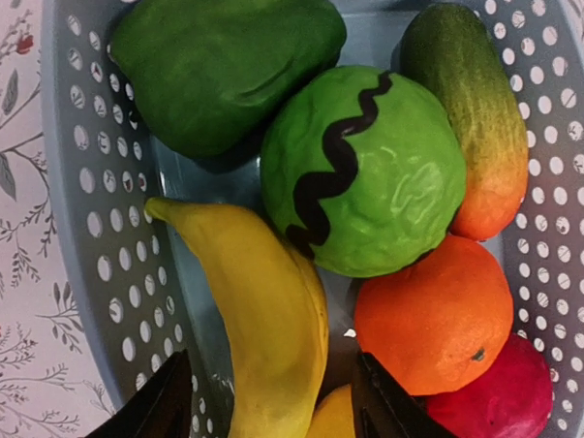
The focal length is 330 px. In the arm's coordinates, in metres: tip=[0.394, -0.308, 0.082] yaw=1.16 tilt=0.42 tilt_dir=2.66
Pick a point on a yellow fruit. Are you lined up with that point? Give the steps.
Yellow fruit: at (333, 419)
Going straight down, the gripper lands at: (271, 361)
Offset right in the image ≈ 0.031 m
Offset up in the image ≈ -0.055 m
Image right, in the arm's axes = (cos(yaw), sin(yaw)) = (cos(1.16), sin(1.16)) = (0.399, 0.917)
Image up, in the arm's axes = (-sin(yaw), cos(yaw)) = (-0.917, 0.399)
Move = offset right · image right + offset up · image up = 0.031 · (0.399, 0.917) + (-0.055) · (-0.917, 0.399) = (0.063, 0.006) m
New position = tip + move = (0.394, -0.308) + (0.063, 0.006) = (0.457, -0.302) m
Length of the move = √(0.063² + 0.006²) = 0.063 m
Lined up (within 0.02 m)? 0.063 ≥ 0.02, so no
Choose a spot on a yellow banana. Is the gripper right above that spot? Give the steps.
Yellow banana: at (266, 288)
Going straight down, the gripper lands at: (271, 361)
Offset right in the image ≈ -0.001 m
Offset up in the image ≈ 0.024 m
Image right, in the arm's axes = (cos(yaw), sin(yaw)) = (cos(1.16), sin(1.16)) = (0.399, 0.917)
Image up, in the arm's axes = (-sin(yaw), cos(yaw)) = (-0.917, 0.399)
Move = offset right · image right + offset up · image up = -0.001 · (0.399, 0.917) + 0.024 · (-0.917, 0.399) = (-0.022, 0.009) m
New position = tip + move = (0.394, -0.308) + (-0.022, 0.009) = (0.372, -0.299) m
Length of the move = √((-0.022)² + 0.009²) = 0.024 m
Lined up (within 0.02 m)? 0.024 ≥ 0.02, so no
